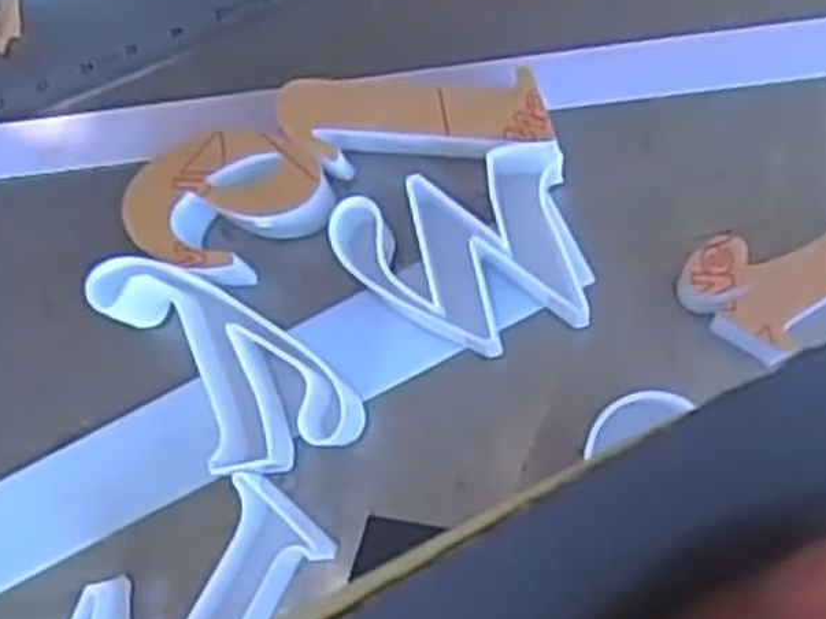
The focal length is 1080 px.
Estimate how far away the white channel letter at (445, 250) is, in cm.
51.4
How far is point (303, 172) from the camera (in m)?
0.50
